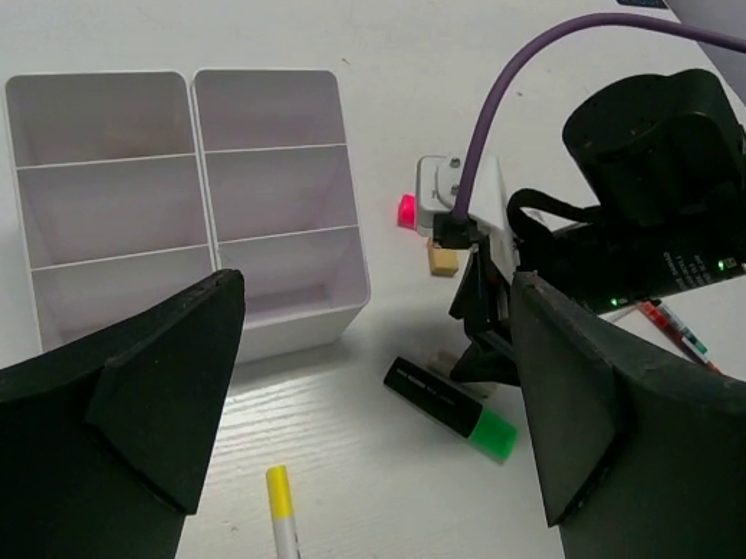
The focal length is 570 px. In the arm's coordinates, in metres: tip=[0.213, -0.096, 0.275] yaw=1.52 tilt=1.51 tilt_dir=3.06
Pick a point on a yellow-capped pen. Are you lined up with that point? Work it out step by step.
Yellow-capped pen: at (279, 486)
Where the gripper would land if lowered vertically: (247, 476)
Error right in the picture ≈ 0.019 m
Error up in the picture ≈ -0.005 m
Picture right, in the arm's axes = (cos(yaw), sin(yaw)) = (cos(1.52), sin(1.52)) = (0.051, 0.999)
Picture up, in the arm's axes = (-sin(yaw), cos(yaw)) = (-0.999, 0.051)
Move = error right × picture right + error up × picture up = 0.019 × (0.051, 0.999) + (-0.005) × (-0.999, 0.051) = (0.006, 0.019) m
Goal = tip + move = (0.213, -0.096) + (0.006, 0.019) = (0.219, -0.077) m
Length of the move = √(0.006² + 0.019²) = 0.01992 m
Lined up (within 0.02 m)? 0.01992 < 0.02, so yes
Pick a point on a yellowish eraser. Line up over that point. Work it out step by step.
Yellowish eraser: at (441, 260)
Where the gripper would land if lowered vertically: (247, 476)
Error right in the picture ≈ 0.133 m
Error up in the picture ≈ 0.176 m
Picture right, in the arm's axes = (cos(yaw), sin(yaw)) = (cos(1.52), sin(1.52)) = (0.051, 0.999)
Picture up, in the arm's axes = (-sin(yaw), cos(yaw)) = (-0.999, 0.051)
Move = error right × picture right + error up × picture up = 0.133 × (0.051, 0.999) + 0.176 × (-0.999, 0.051) = (-0.169, 0.142) m
Goal = tip + move = (0.213, -0.096) + (-0.169, 0.142) = (0.044, 0.046) m
Length of the move = √((-0.169)² + 0.142²) = 0.221 m
Already lined up (within 0.02 m)? 0.221 ≥ 0.02, so no
